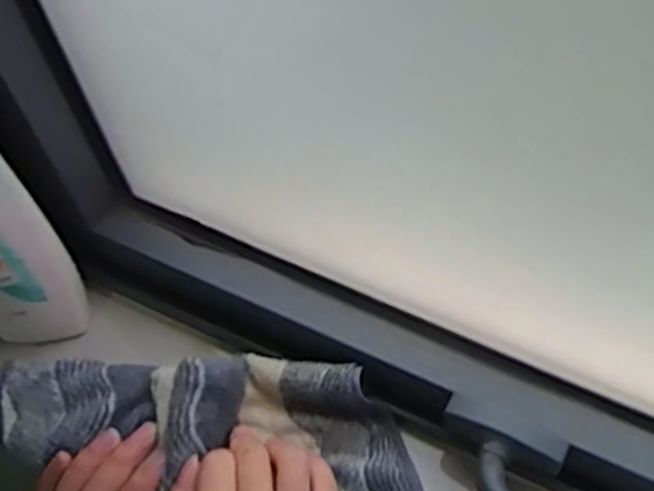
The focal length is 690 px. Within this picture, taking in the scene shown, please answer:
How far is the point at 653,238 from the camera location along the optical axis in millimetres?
584

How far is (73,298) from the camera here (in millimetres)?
497

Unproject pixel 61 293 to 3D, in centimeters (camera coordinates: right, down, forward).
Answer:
(-16.5, 3.2, 48.7)

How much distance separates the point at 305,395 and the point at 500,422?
0.403ft

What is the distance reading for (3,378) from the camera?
0.478 meters

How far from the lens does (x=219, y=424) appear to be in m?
0.444

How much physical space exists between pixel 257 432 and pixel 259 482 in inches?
2.30

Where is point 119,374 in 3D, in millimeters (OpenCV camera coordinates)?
(-128, 84, 477)

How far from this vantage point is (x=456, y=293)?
2.154ft

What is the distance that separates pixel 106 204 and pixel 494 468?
1.029 ft

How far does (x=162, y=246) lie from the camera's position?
0.511 meters

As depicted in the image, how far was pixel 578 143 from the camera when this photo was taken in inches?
24.02

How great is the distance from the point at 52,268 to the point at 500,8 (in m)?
0.404

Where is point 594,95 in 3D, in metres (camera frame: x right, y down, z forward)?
(0.243, -0.136, 0.597)

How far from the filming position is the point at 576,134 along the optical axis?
0.610m

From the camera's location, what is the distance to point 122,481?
43.8 centimetres
